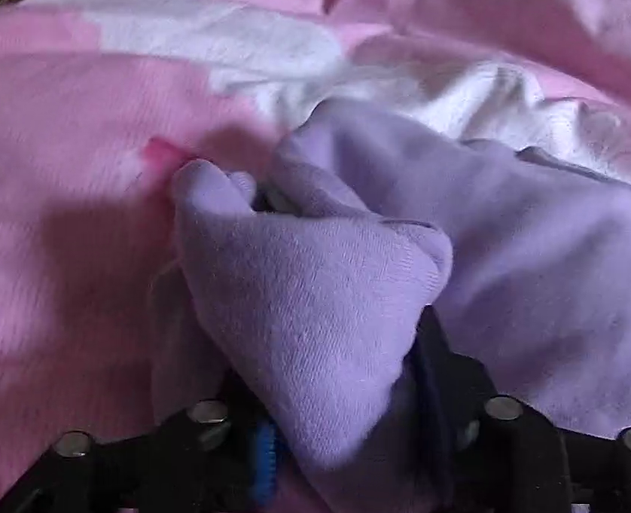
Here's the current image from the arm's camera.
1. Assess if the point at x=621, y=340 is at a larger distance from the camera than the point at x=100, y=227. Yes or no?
no
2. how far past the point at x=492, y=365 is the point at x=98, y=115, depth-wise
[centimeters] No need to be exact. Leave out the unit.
9
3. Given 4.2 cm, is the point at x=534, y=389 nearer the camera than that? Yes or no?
no
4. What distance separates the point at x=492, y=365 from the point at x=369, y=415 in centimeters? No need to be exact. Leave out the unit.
4
